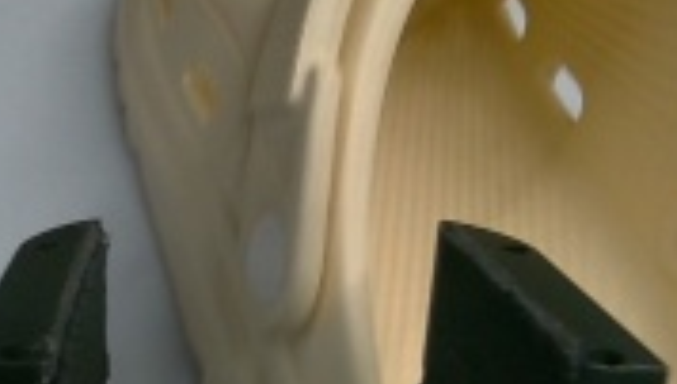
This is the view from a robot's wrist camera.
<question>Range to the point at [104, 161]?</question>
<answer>It's 8.1 in away.</answer>
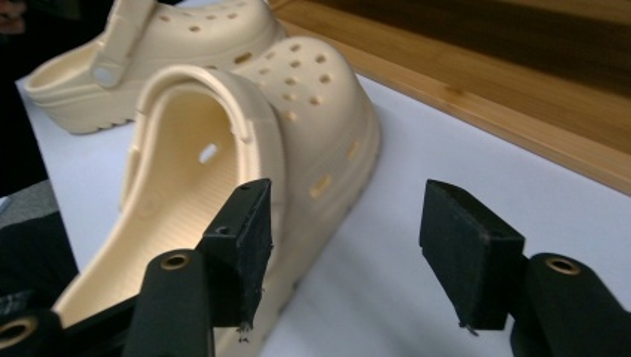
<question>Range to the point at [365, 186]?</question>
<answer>It's 8.7 in away.</answer>
